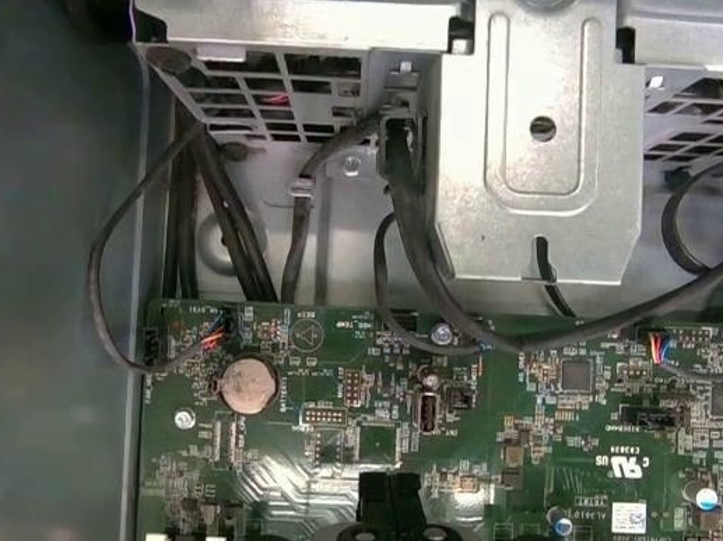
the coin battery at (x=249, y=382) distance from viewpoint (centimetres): 20
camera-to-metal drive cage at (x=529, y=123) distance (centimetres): 13
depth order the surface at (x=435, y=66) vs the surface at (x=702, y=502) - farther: surface at (x=702, y=502)
